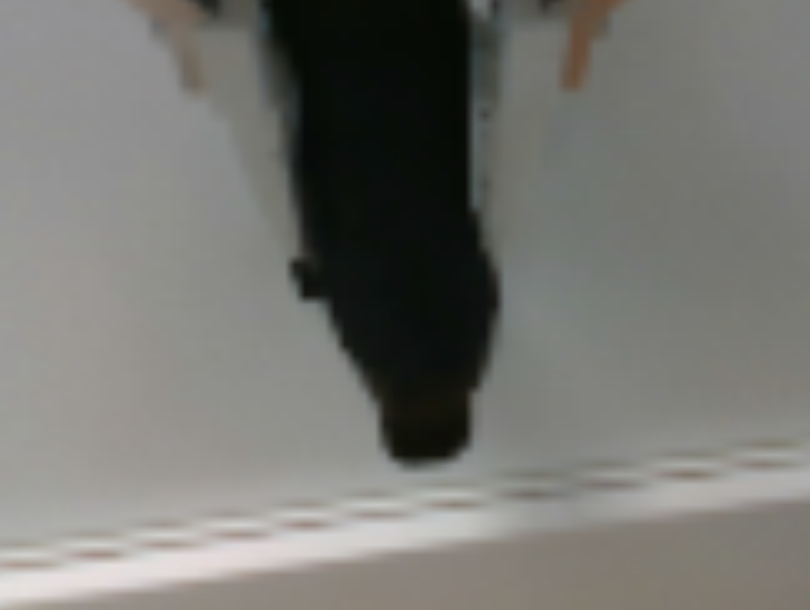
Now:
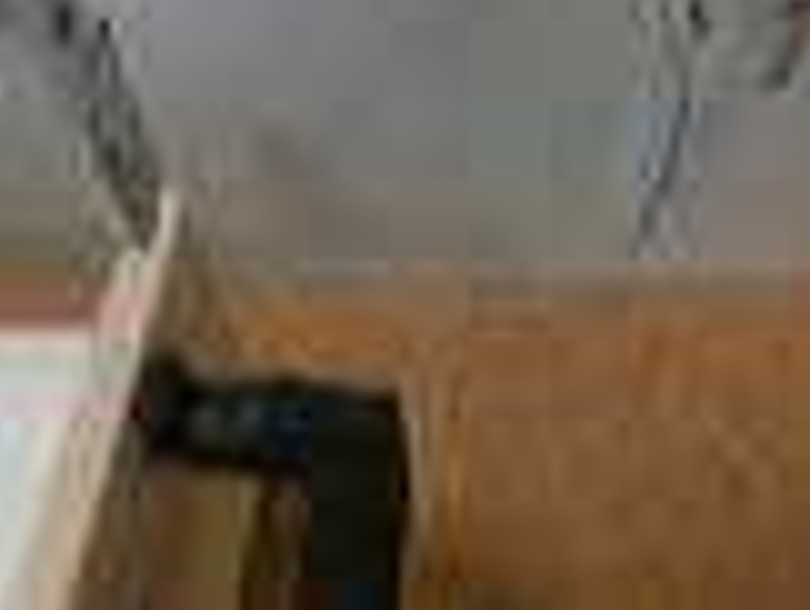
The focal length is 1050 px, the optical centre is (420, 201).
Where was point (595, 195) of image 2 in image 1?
out of view
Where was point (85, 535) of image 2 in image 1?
out of view
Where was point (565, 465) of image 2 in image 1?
out of view
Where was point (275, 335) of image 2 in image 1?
out of view
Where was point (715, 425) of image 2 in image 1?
out of view
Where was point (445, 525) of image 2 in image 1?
out of view
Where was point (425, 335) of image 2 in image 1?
out of view
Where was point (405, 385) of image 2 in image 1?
out of view
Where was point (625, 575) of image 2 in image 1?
out of view
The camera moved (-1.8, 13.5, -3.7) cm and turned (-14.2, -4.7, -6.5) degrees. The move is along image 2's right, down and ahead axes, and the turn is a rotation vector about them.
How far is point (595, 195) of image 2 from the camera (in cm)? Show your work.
In image 1: out of view, so can't triangulate
Estimated depth ≈ 49.0 cm
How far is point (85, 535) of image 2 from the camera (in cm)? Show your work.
In image 1: out of view, so can't triangulate
Estimated depth ≈ 28.3 cm
